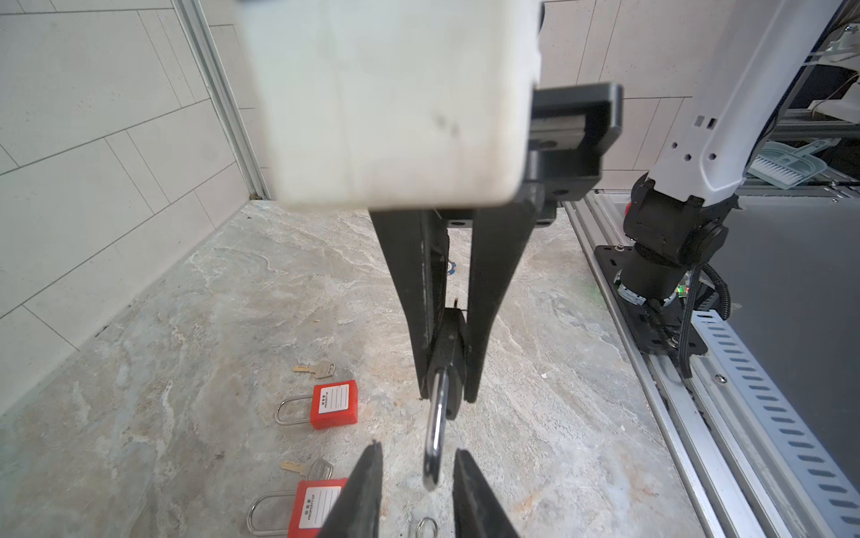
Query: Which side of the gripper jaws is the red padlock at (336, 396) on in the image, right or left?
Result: left
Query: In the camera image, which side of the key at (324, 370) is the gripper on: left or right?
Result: right
